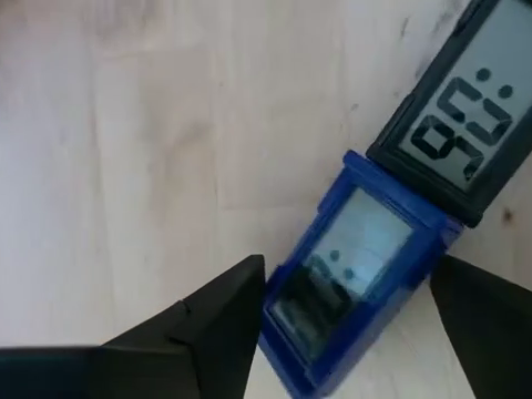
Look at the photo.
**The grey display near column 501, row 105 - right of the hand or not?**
yes

